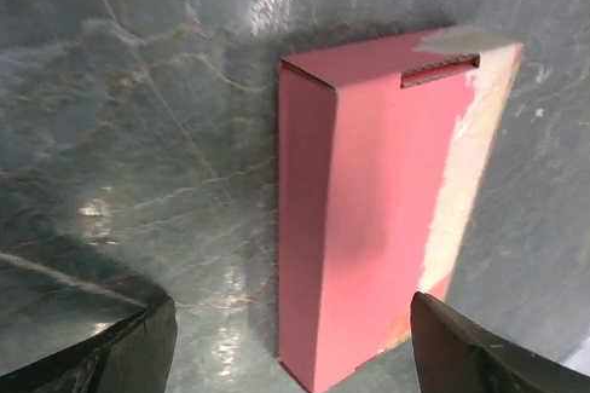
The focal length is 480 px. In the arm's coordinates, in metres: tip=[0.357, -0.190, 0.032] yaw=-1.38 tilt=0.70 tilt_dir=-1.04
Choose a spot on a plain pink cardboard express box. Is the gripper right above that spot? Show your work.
Plain pink cardboard express box: pixel (389, 119)
Going straight down, the gripper lands at: (244, 269)
Offset right in the picture ≈ 0.033 m
Offset up in the picture ≈ 0.055 m
Picture right, in the arm's axes = (cos(yaw), sin(yaw)) = (cos(-1.38), sin(-1.38)) = (0.190, -0.982)
Picture up, in the arm's axes = (-sin(yaw), cos(yaw)) = (0.982, 0.190)
Move = offset right × picture right + offset up × picture up = 0.033 × (0.190, -0.982) + 0.055 × (0.982, 0.190) = (0.060, -0.022) m
Target = tip + move = (0.357, -0.190) + (0.060, -0.022) = (0.417, -0.212) m
Length of the move = √(0.060² + (-0.022)²) = 0.064 m
Lined up (within 0.02 m)? 0.064 ≥ 0.02, so no
